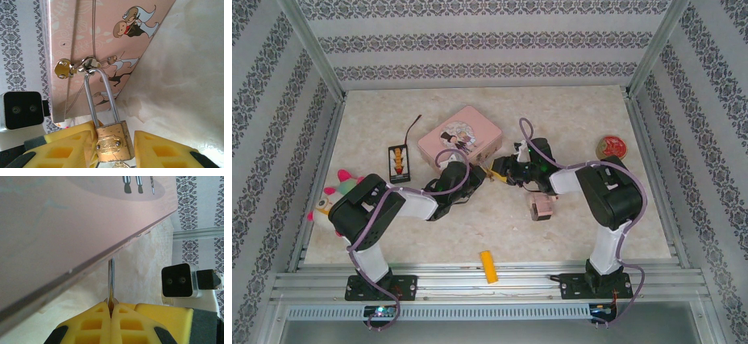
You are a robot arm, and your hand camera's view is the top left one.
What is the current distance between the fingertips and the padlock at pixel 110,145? 7 mm
